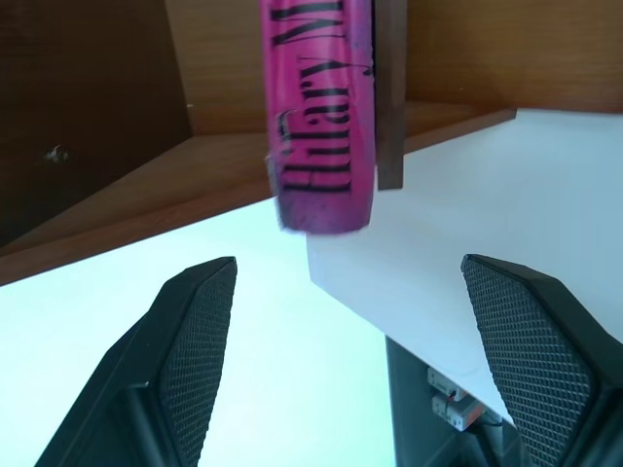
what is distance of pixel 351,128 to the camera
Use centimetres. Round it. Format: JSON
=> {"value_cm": 10}
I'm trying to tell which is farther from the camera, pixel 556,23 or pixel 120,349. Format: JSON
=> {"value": "pixel 556,23"}
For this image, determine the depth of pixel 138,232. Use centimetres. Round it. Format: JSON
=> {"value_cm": 13}
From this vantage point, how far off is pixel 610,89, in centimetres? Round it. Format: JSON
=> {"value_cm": 21}
